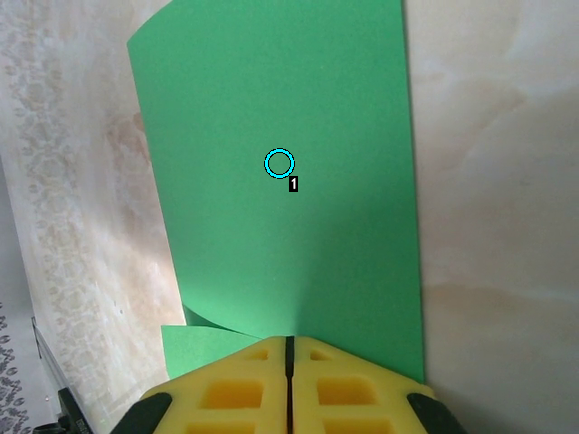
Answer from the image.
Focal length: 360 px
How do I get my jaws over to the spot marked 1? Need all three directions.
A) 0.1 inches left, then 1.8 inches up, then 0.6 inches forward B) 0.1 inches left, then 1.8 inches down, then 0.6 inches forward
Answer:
A) 0.1 inches left, then 1.8 inches up, then 0.6 inches forward
